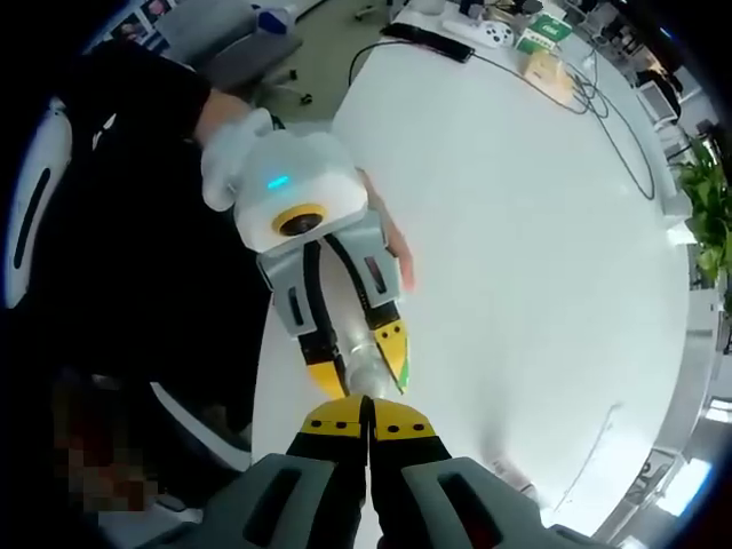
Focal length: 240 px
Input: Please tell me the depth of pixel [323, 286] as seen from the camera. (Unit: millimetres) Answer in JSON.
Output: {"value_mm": 225}
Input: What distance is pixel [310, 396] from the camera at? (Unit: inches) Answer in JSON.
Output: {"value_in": 8.6}
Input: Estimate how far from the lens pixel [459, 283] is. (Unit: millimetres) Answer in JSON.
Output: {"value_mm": 234}
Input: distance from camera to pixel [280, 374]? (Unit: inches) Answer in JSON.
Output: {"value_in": 8.5}
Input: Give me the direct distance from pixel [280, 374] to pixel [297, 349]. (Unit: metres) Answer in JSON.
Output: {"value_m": 0.034}
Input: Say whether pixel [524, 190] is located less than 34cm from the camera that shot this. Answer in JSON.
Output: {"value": true}
